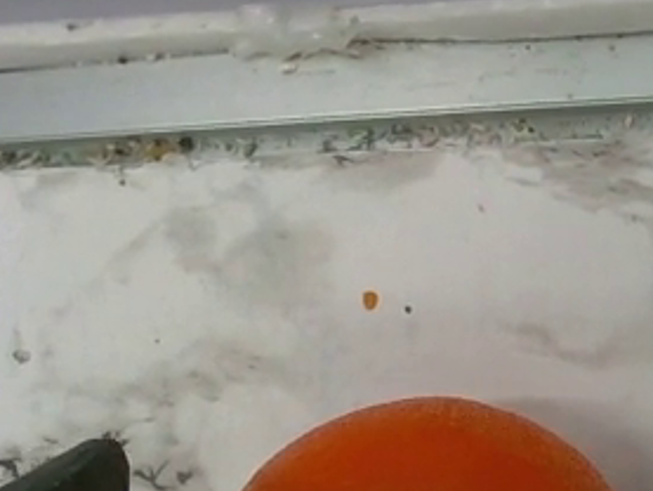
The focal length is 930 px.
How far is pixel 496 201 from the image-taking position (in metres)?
0.199

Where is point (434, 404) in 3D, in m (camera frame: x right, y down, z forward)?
(0.018, 0.026, 0.151)

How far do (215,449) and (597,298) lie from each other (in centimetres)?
9.0

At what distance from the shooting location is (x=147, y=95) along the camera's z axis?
24.8cm

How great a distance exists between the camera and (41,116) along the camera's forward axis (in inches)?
10.15

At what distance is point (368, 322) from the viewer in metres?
0.202

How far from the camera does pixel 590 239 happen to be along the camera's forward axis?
0.189m

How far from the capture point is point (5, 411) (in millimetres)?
231

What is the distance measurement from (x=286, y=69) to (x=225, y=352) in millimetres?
72

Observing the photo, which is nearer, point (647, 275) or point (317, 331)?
point (647, 275)

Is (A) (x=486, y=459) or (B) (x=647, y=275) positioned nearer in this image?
(A) (x=486, y=459)

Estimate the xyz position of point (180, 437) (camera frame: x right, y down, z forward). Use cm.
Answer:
(-3.3, 4.4, 21.2)

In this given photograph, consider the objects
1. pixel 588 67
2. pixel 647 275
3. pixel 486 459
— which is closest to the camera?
pixel 486 459

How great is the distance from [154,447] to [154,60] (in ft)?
0.330

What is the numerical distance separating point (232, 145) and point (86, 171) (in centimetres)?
3.7

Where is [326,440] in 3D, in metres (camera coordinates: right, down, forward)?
(0.000, 0.032, 0.149)

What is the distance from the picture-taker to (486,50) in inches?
8.48

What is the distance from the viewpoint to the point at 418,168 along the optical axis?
0.207m

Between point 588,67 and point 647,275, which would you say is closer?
point 647,275

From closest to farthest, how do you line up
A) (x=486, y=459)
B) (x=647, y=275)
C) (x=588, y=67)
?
(x=486, y=459), (x=647, y=275), (x=588, y=67)

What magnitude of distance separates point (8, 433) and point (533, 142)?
141 mm

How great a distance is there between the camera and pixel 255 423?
0.206m
